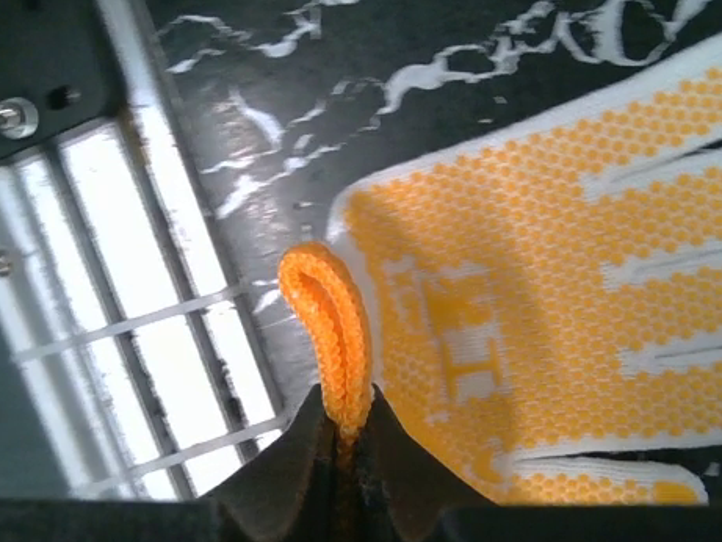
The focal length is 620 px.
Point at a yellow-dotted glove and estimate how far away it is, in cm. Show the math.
Pixel: (583, 287)
Opposite edges: (558, 109), (695, 445)
Apparent size = sqrt((695 - 558)**2 + (445 - 109)**2) = 363 px
Actual size ~ 10.9 cm
Distance from the camera = focal length * actual size / apparent size = 620 * 10.9 / 363 = 18.6 cm
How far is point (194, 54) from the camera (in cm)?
19.5
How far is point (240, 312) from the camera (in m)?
0.210
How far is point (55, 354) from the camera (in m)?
0.225
